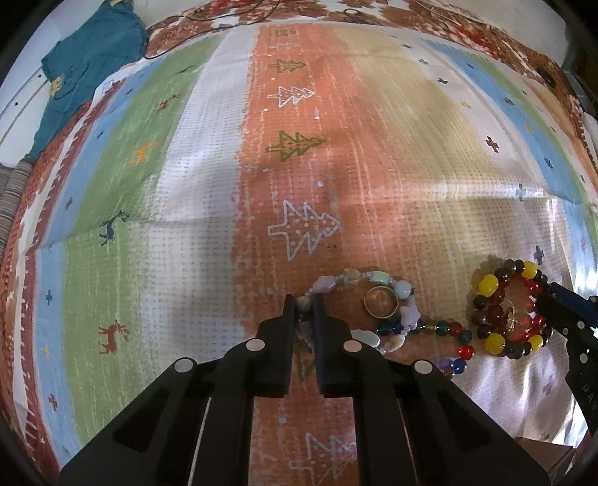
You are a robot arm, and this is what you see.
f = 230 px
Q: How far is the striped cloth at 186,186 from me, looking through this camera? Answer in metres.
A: ~0.143 m
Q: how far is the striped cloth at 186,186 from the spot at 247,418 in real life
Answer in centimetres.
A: ~14.6 cm
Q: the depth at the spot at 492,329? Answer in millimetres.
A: ~98 mm
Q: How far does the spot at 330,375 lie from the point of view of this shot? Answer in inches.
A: ~2.5 in
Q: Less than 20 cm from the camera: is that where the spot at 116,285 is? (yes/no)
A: yes
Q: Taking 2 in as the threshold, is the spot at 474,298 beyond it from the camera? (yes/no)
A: yes
